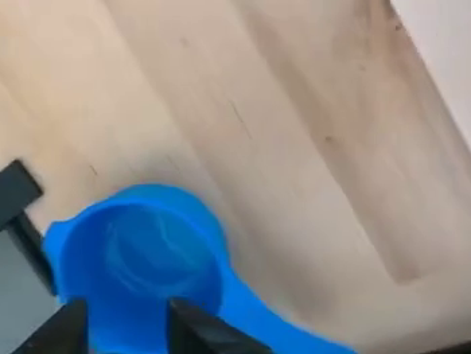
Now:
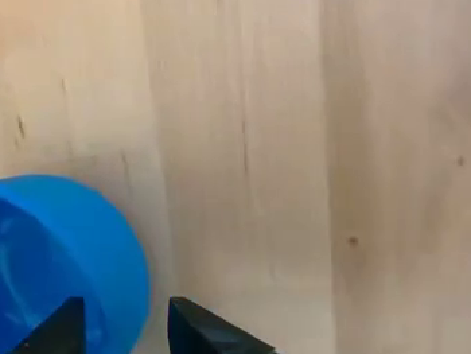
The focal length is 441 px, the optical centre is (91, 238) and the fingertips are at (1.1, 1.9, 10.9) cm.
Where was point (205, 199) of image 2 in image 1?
[229, 159]
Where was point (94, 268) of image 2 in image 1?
[191, 217]
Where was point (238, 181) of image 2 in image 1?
[245, 139]
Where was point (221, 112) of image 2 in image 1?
[215, 105]
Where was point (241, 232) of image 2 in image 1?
[260, 167]
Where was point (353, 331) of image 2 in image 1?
[355, 192]
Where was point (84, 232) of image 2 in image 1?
[174, 202]
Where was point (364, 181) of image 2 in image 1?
[316, 103]
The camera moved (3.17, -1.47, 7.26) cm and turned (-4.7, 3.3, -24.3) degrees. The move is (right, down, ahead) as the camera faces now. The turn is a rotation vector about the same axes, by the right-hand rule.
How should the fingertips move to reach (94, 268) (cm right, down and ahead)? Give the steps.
Match in image 1: (191, 217)
Lens distortion: small
Corrected for the turn = (191, 217) rotated by (4.7, -3.3, 24.3) degrees = (173, 220)
Parallax in x = 173 - 94 = 79 px
Pixels from centre = 173 - 91 = 82 px
Depth = (focal length · move right - pixels from centre · move ahead) / parallax = (441 · 3.17 - 82 · 7.26) / 79 = (1397.97 - 595.32) / 79 = 802.65 / 79 = 10.2 cm
Right of the camera = (x - centre x) · depth / focal length = (94 - 91) · 10.2 / 441 = 0.1 cm
Down from the camera = (y - centre y) · depth / focal length = (268 - 238) · 10.2 / 441 = 0.7 cm
From the fingertips = (right, down, depth) - fingertips = (0.1, 0.7, 10.2) - (1.1, 1.9, 10.9) = (-1.0, -1.2, -0.7) cm
Between the fingers? maybe
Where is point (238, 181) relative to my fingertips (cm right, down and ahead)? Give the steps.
Match in image 1: (245, 139)
Lens distortion: small
Corrected for the turn = (245, 139) rotated by (4.7, -3.3, 24.3) degrees = (254, 171)
Parallax in x = 254 - 238 = 16 px
Pixels from centre = 254 - 91 = 163 px
Depth = (focal length · move right - pixels from centre · move ahead) / parallax = (441 · 3.17 - 163 · 7.26) / 16 = (1397.97 - 1183.38) / 16 = 214.59 / 16 = 13.4 cm
Right of the camera = (x - centre x) · depth / focal length = (238 - 91) · 13.4 / 441 = 4.5 cm
Down from the camera = (y - centre y) · depth / focal length = (181 - 238) · 13.4 / 441 = -1.7 cm
From the fingertips = (right, down, depth) - fingertips = (4.5, -1.7, 13.4) - (1.1, 1.9, 10.9) = (3.4, -3.6, 2.5) cm
Between the fingers? no
